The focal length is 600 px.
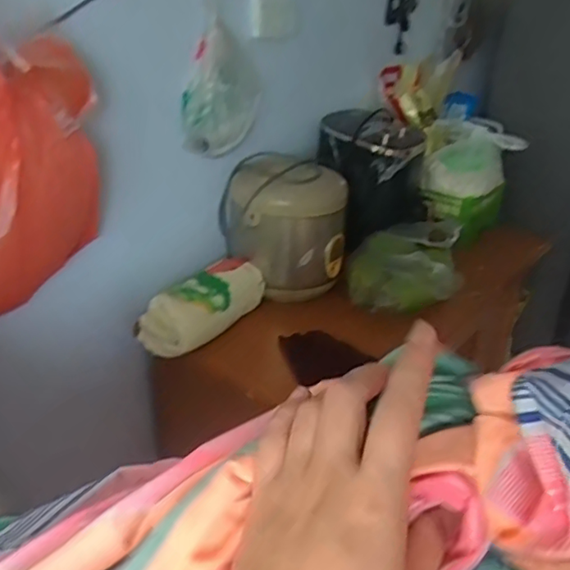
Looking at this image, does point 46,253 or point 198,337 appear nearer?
point 46,253

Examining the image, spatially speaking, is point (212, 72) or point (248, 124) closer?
point (212, 72)

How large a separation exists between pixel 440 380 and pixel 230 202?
1158 mm

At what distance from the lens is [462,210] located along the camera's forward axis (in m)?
1.761

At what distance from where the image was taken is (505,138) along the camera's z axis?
72.18 inches

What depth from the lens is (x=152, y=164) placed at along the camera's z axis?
4.337 ft

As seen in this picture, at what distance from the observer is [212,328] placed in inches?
48.15

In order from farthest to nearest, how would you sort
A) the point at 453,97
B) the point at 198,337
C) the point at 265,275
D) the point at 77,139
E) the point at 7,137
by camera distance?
the point at 453,97 → the point at 265,275 → the point at 198,337 → the point at 77,139 → the point at 7,137

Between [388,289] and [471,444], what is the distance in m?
1.150

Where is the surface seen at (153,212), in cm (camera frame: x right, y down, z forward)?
(-29.4, -15.9, 137.0)

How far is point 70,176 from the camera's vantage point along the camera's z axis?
98.1 centimetres

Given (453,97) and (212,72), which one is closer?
(212,72)

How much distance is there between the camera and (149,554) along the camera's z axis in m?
0.273

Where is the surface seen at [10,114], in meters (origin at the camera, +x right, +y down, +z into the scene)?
(-0.370, -0.228, 0.841)

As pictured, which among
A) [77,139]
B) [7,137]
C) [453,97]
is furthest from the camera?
[453,97]

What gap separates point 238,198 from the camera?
1350 mm

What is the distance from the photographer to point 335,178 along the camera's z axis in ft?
4.539

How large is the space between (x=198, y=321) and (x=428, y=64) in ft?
4.786

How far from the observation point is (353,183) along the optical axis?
1.572 metres

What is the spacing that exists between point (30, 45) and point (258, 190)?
53.8cm

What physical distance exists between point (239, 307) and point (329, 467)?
1.059 m

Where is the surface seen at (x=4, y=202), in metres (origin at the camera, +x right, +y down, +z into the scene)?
(-0.398, -0.114, 0.873)

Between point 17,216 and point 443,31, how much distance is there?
1.764m
